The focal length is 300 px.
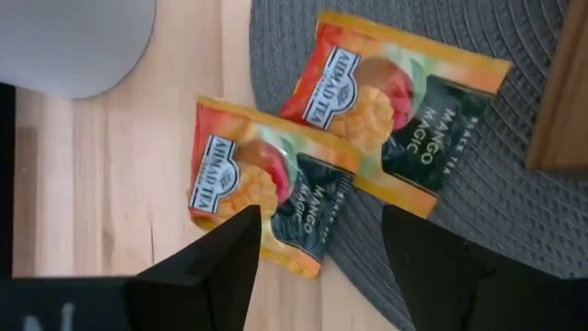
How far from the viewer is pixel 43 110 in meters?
0.167

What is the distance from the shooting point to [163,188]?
0.149m

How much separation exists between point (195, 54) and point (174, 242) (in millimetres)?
93

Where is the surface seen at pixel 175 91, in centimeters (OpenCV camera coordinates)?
(-6.1, -3.9, 14.9)

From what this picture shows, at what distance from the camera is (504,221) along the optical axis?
0.113 meters

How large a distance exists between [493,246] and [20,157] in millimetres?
244

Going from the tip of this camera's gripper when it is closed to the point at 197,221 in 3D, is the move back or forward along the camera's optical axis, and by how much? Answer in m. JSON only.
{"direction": "forward", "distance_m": 0.020}

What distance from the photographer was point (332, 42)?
122 millimetres

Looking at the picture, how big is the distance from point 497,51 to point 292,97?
0.082 m

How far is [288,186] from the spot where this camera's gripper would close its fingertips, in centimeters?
2.1

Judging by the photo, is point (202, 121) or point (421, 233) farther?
point (202, 121)

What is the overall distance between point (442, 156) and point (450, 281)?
0.062m

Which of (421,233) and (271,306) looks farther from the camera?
(271,306)

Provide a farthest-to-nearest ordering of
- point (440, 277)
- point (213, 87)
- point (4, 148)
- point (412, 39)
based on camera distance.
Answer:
1. point (4, 148)
2. point (213, 87)
3. point (412, 39)
4. point (440, 277)

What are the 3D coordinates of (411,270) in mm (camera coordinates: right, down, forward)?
(33, 29, 84)

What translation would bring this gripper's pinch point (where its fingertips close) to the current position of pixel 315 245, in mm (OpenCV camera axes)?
(-2, 13, 14)

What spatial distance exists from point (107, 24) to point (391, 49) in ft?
0.397

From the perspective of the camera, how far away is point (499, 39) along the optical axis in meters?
0.115

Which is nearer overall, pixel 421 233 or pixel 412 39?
pixel 421 233

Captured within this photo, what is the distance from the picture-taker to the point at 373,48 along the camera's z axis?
11.9 centimetres

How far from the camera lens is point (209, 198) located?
0.413 ft

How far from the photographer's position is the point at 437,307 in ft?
0.236

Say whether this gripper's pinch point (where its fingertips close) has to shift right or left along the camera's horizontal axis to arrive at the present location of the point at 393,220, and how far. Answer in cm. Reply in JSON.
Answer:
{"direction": "right", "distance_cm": 2.0}

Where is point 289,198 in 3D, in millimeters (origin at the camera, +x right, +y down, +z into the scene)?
(-3, 12, 122)

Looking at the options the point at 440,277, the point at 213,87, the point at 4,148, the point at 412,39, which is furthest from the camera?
the point at 4,148

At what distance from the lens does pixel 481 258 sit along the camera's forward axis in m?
0.064
